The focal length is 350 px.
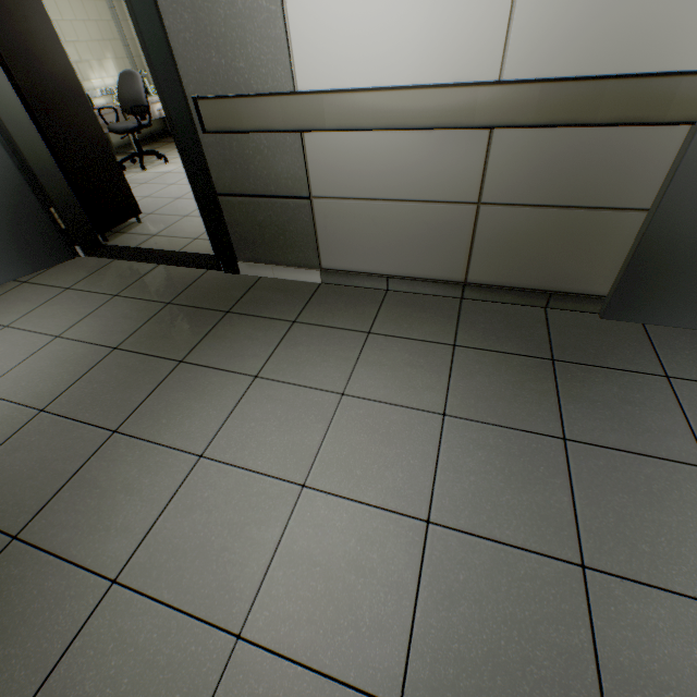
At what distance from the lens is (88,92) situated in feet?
19.3

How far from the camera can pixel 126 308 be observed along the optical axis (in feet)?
8.23

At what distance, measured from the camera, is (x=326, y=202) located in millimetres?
2174

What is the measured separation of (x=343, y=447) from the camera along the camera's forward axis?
1.54 meters

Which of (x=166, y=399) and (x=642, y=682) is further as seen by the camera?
(x=166, y=399)

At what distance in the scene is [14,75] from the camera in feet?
8.45

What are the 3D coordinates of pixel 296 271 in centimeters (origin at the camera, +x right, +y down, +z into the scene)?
(-38, -57, 258)

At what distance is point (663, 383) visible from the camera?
1665 mm

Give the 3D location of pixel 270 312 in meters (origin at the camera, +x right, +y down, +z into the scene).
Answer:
(-0.52, -0.25, 2.35)

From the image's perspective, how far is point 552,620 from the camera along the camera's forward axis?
3.42ft

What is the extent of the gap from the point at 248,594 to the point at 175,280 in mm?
2353

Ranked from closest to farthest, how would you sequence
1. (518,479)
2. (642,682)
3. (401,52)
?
(642,682) → (518,479) → (401,52)

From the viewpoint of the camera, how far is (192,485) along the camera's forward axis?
145 centimetres

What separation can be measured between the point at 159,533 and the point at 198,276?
201 cm

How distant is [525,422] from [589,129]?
53.0 inches

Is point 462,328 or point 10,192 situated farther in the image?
point 10,192

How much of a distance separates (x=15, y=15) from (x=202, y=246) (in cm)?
194

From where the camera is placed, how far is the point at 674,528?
1201 millimetres

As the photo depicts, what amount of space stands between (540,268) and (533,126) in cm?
76

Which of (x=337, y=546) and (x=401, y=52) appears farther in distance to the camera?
(x=401, y=52)

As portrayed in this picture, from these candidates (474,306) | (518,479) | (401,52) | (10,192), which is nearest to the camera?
(518,479)

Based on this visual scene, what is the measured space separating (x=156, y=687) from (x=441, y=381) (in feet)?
4.97

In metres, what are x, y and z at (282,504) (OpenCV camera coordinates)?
(-0.26, 0.61, 1.36)
